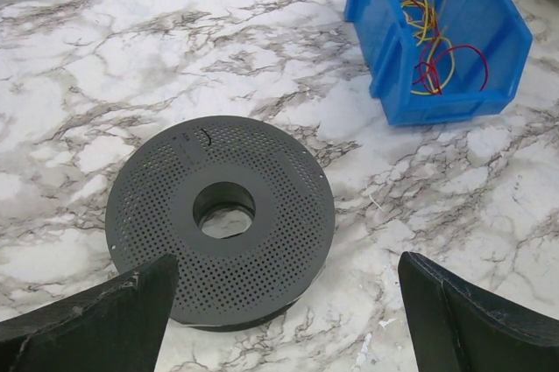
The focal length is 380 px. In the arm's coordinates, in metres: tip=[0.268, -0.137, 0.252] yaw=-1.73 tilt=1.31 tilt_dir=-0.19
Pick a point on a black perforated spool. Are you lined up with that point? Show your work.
Black perforated spool: pixel (222, 219)
Where the gripper would land if lowered straight down: (266, 338)
Error right in the picture ≈ -0.053 m
Error up in the picture ≈ 0.119 m
Picture right, in the arm's axes = (cos(yaw), sin(yaw)) = (cos(-1.73), sin(-1.73)) = (-0.159, -0.987)
Picture up, in the arm's axes = (-sin(yaw), cos(yaw)) = (0.987, -0.159)
Move = error right * picture right + error up * picture up = -0.053 * (-0.159, -0.987) + 0.119 * (0.987, -0.159) = (0.126, 0.033) m
Target = tip + move = (0.268, -0.137) + (0.126, 0.033) = (0.394, -0.104) m
Distance to move = sqrt(0.126^2 + 0.033^2) = 0.130 m
Lined up (within 0.02 m)? 0.130 >= 0.02, so no
